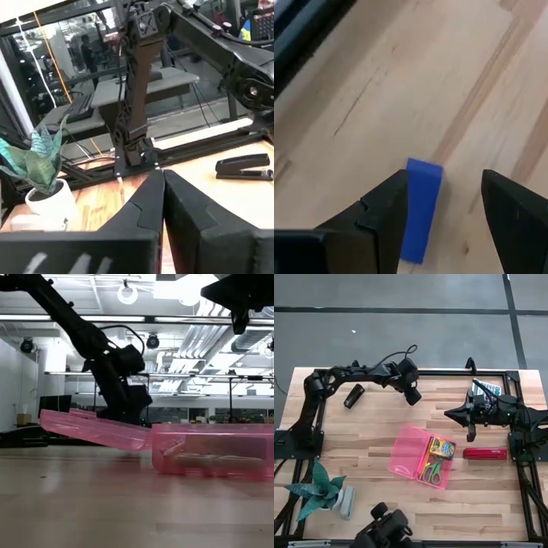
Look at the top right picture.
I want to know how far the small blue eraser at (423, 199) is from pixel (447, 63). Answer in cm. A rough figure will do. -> Roughly 7 cm.
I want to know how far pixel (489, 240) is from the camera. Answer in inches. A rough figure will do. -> It's about 5 in away.
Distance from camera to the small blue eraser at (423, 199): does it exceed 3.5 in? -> yep
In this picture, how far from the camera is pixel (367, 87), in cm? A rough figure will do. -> Around 13 cm.
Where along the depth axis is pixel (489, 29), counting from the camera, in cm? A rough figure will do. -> Around 14 cm.
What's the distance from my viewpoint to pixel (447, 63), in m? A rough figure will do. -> That's 0.14 m.
